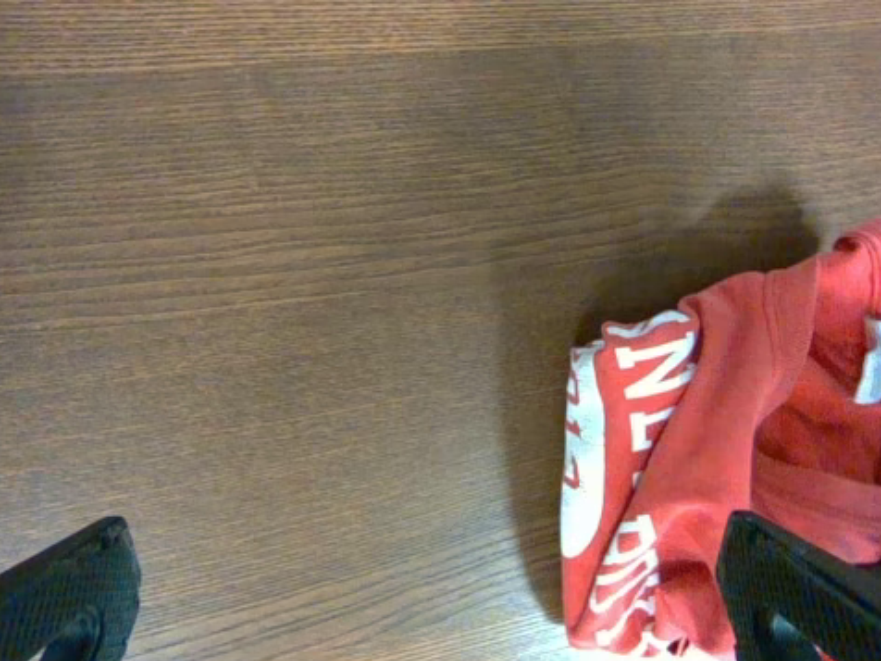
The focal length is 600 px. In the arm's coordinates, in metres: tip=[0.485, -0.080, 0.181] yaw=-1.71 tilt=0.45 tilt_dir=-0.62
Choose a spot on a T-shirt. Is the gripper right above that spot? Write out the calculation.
T-shirt: pixel (746, 408)
Spot straight below the gripper: (343, 382)
Offset right in the image ~ 0.182 m
Offset up in the image ~ -0.010 m
Image right, in the arm's axes = (cos(yaw), sin(yaw)) = (cos(-1.71), sin(-1.71)) = (-0.139, -0.990)
Image up, in the arm's axes = (-sin(yaw), cos(yaw)) = (0.990, -0.139)
Move = offset right * image right + offset up * image up = 0.182 * (-0.139, -0.990) + (-0.010) * (0.990, -0.139) = (-0.035, -0.179) m
Target = tip + move = (0.485, -0.080) + (-0.035, -0.179) = (0.450, -0.259) m
Distance to move = sqrt((-0.035)**2 + (-0.179)**2) = 0.182 m
Lined up (within 0.02 m)? 0.182 >= 0.02, so no
